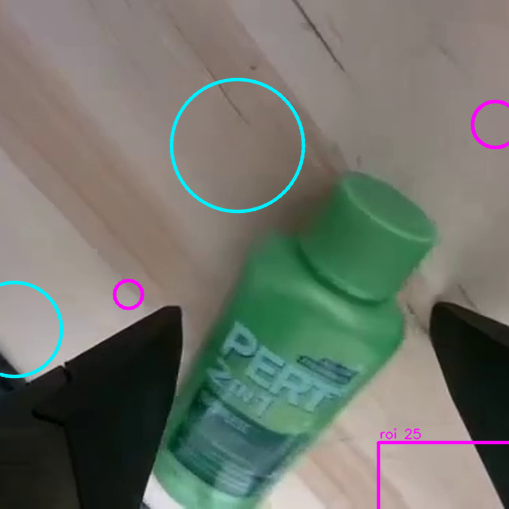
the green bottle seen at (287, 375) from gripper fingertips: 2.3 cm
